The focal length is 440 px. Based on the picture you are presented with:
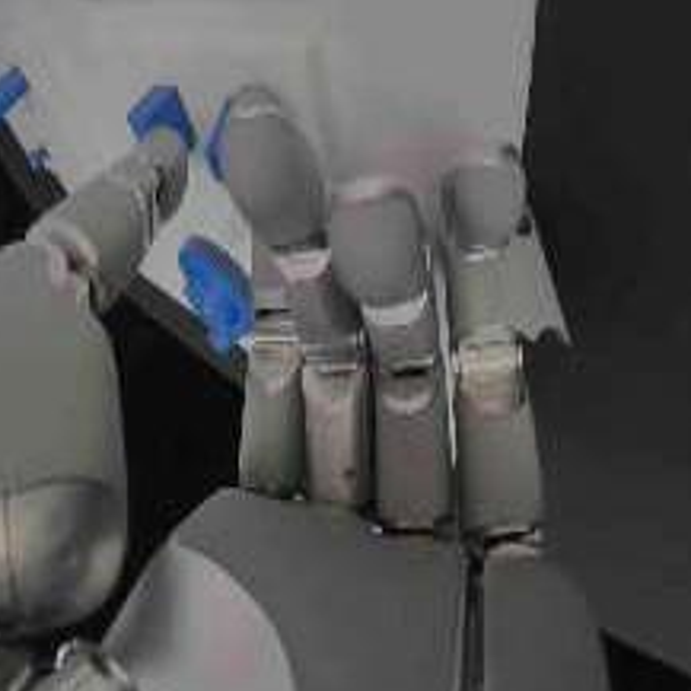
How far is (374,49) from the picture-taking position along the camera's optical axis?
0.096 meters

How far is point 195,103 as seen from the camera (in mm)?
127

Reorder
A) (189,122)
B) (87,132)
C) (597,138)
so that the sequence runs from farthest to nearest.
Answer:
(87,132) → (189,122) → (597,138)

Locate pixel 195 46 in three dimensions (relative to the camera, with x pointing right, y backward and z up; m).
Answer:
(-0.042, -0.108, 0.070)

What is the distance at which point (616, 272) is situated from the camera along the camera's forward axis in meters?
0.109

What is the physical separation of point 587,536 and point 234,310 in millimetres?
218

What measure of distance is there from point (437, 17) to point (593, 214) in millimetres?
55

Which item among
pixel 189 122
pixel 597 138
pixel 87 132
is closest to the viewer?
pixel 597 138

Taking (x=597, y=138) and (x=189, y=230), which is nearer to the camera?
(x=597, y=138)

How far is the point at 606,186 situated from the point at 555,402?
8.5 centimetres

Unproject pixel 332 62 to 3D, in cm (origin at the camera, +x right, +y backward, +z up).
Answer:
(-0.1, -10.3, 5.9)

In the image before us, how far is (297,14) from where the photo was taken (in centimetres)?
9.7

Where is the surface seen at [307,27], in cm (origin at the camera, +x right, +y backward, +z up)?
(-0.7, -9.8, 6.5)

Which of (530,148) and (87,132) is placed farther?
(87,132)

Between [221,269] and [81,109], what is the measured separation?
0.339ft

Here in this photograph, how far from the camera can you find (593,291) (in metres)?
0.118

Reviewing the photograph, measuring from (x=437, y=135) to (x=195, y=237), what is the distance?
15.1 cm

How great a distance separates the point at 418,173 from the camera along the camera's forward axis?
0.390ft

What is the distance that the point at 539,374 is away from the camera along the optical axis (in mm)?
158

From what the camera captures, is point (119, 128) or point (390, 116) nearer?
point (390, 116)

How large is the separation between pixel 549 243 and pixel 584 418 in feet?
0.231

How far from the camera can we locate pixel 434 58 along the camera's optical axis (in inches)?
3.59

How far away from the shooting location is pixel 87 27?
135mm
